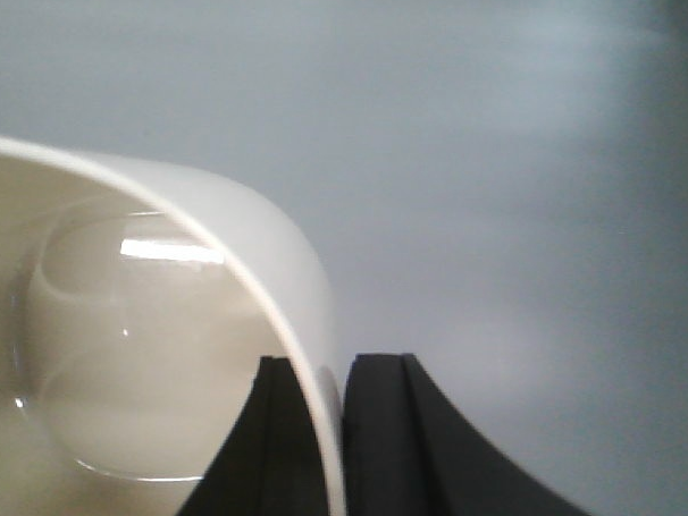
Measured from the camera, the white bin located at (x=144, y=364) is 7 inches away.
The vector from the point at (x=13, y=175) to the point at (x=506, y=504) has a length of 5 inches.
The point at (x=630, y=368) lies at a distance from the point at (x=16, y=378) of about 48 inches.
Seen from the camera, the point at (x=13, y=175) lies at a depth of 6 inches.
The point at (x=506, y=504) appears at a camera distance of 3 inches.
